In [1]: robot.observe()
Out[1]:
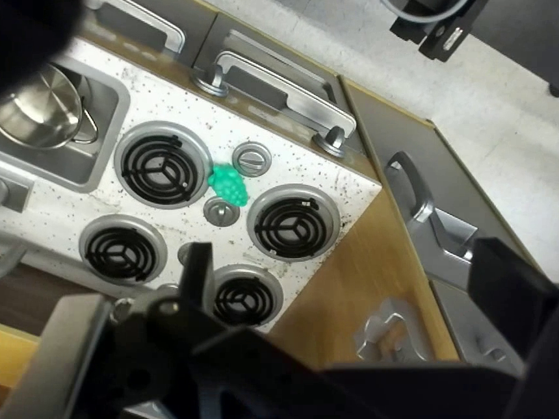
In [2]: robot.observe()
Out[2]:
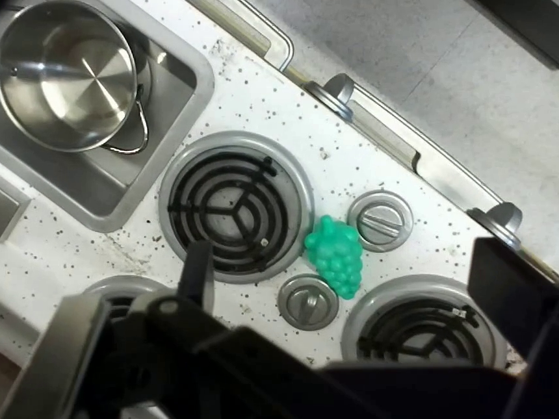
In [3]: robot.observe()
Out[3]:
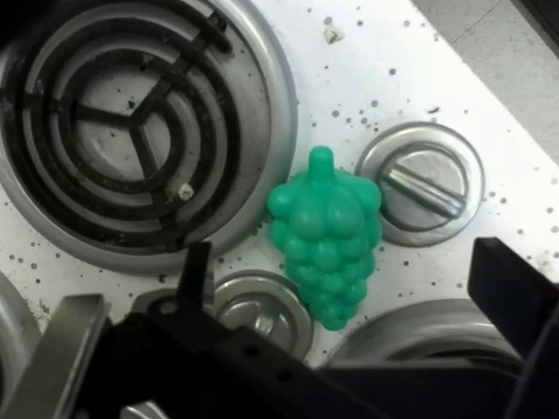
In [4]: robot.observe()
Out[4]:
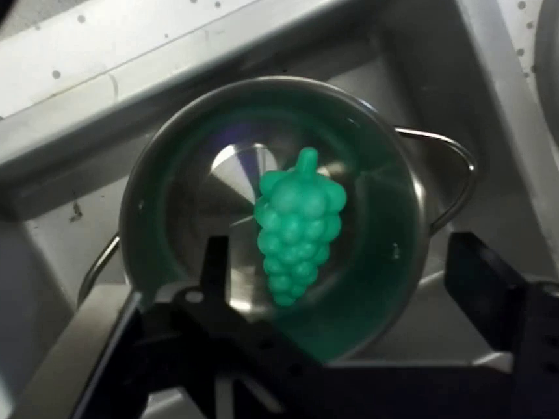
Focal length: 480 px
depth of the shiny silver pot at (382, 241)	20.7 centimetres
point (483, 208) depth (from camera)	21.6 centimetres
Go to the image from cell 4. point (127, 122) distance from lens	20.2 centimetres
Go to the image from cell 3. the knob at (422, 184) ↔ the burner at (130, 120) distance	12.5 centimetres
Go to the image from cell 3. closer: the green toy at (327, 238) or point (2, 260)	the green toy at (327, 238)
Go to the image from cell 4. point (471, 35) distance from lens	18.3 centimetres
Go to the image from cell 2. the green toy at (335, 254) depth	37.4 centimetres
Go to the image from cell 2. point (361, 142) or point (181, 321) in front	point (181, 321)
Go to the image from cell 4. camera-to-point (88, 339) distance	9.5 centimetres
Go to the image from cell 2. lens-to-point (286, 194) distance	39.6 centimetres
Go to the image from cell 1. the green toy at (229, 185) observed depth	62.3 centimetres
